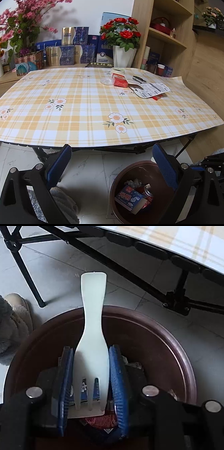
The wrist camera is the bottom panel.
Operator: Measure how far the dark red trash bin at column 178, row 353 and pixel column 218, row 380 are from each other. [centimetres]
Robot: The Euclidean distance from the dark red trash bin at column 178, row 353 to pixel column 218, row 380 measures 40.9 cm.
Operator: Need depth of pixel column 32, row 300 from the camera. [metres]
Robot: The depth of pixel column 32, row 300 is 0.711 m.
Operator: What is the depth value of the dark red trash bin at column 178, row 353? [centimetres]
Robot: Along the camera's viewing axis, the dark red trash bin at column 178, row 353 is 27.7 cm out.
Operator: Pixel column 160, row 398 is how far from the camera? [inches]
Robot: The distance between the lens and pixel column 160, row 398 is 3.2 in.
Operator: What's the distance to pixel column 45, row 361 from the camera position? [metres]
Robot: Looking through the camera, pixel column 45, row 361 is about 0.337 m away.
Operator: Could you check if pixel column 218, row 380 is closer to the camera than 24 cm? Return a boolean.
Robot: False
